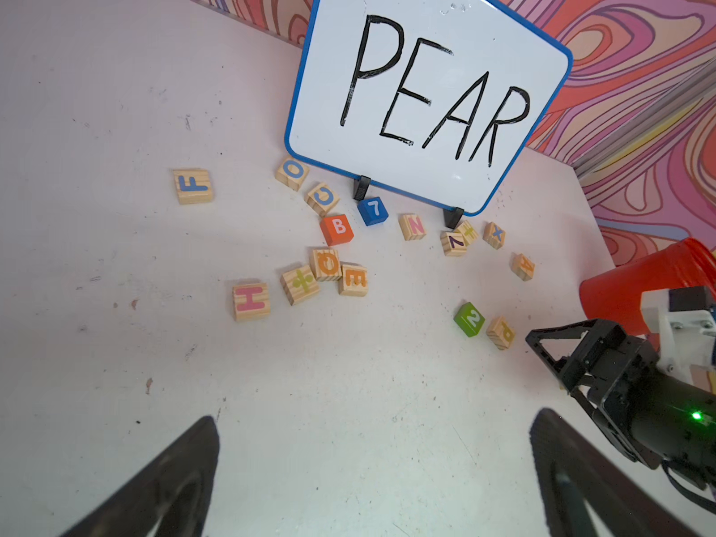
pixel (570, 95) distance to camera (centimeters) = 60.0
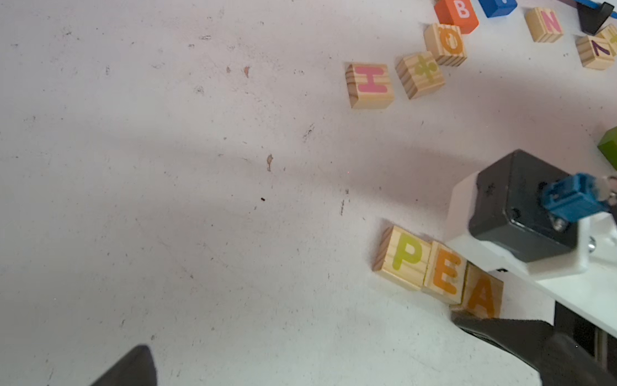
pixel (227, 331) distance to camera (centimeters) = 21.3
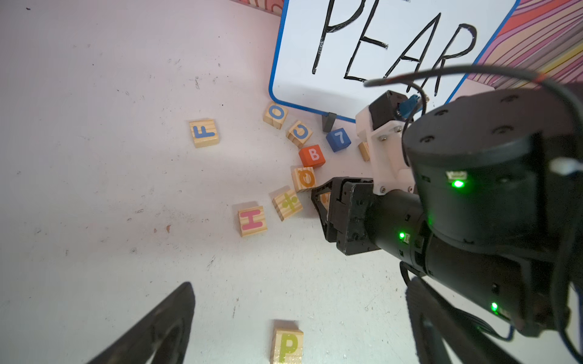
pixel (319, 272) distance to camera (centimeters) = 25.5
